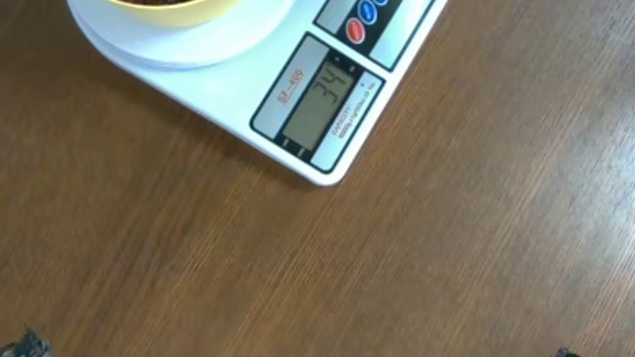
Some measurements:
Prompt: Kindly provide the distance between point x=271, y=320 and point x=338, y=196. [mm] Digits only.
Response: 83

Prompt: Range to point x=43, y=30 (mm)? Digits only.
Response: 337

Prompt: Give me the depth of point x=534, y=323. [mm] Digits only.
Response: 313

Prompt: distance camera point x=560, y=20
[mm] Digits only.
Response: 349

